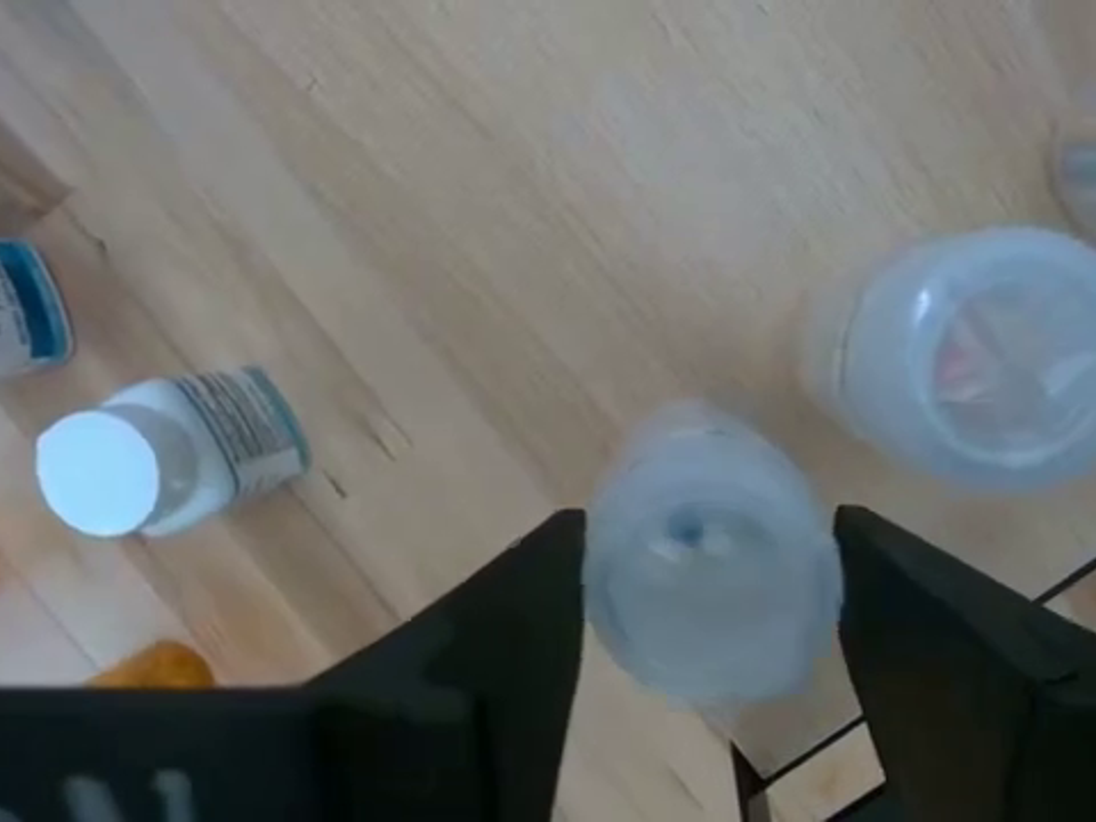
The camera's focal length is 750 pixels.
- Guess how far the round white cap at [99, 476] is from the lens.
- about 221 millimeters
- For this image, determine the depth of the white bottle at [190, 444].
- about 235 millimeters
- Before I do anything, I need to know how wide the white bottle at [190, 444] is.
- about 47 millimeters
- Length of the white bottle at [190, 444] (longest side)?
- about 87 millimeters
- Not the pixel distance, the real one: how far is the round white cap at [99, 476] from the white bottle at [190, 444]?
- about 25 millimeters
